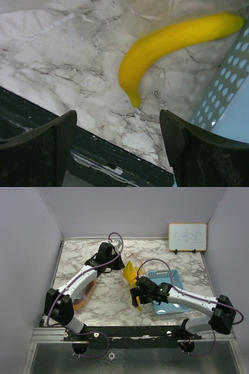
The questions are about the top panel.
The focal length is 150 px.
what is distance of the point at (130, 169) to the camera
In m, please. 0.293 metres
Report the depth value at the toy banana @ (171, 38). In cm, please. 16.5 centimetres
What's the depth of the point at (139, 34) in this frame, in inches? 7.9 inches
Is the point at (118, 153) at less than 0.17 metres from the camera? nope
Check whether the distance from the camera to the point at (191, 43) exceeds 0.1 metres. yep
